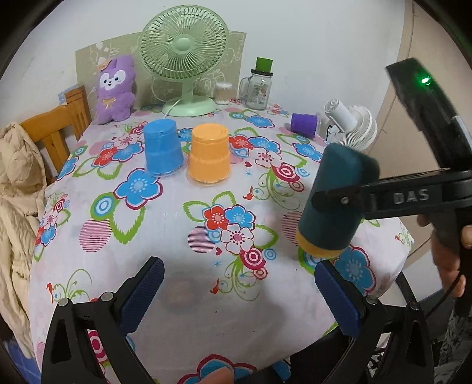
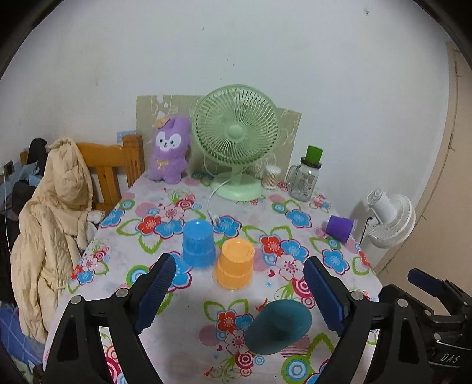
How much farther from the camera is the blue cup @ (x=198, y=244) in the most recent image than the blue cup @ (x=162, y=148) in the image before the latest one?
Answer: 0.049 m
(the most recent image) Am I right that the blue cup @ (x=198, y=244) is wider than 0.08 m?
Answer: no
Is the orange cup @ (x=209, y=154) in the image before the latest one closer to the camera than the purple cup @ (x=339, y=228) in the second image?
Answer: yes
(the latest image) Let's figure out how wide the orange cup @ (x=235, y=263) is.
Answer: about 0.059 m
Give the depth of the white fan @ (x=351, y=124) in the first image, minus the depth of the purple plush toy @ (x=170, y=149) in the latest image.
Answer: 0.138 m
